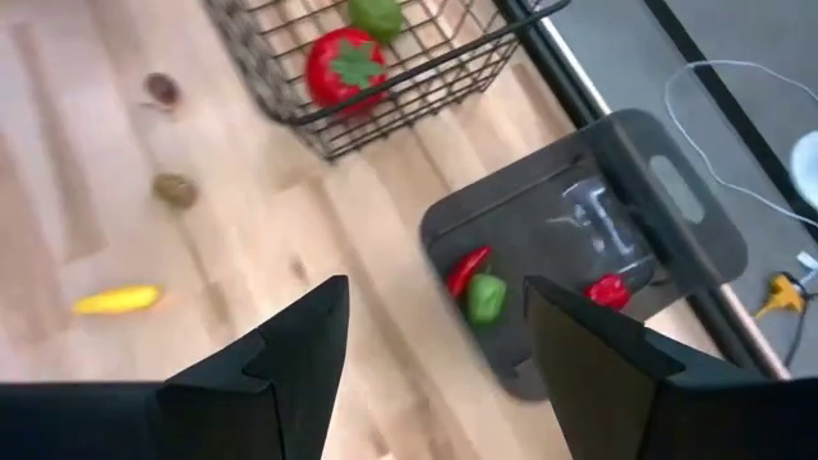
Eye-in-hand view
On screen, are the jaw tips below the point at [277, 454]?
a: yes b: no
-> b
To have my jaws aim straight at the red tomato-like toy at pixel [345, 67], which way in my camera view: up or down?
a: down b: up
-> b
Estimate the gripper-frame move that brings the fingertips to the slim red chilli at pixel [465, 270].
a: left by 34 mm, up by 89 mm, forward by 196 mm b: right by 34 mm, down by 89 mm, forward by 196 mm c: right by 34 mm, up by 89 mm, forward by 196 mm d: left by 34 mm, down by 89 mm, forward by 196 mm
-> b
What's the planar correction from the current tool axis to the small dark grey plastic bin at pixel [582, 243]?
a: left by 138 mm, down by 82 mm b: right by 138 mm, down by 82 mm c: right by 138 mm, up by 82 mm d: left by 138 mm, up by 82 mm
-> b
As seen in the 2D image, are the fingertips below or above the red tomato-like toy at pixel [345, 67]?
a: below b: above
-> a
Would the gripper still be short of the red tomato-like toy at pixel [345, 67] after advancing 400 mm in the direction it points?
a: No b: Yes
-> a
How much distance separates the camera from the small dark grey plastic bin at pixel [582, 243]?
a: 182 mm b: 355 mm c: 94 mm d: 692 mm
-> b
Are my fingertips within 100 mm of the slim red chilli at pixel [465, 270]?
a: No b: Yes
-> a
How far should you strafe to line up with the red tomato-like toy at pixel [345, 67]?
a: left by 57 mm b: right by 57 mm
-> a
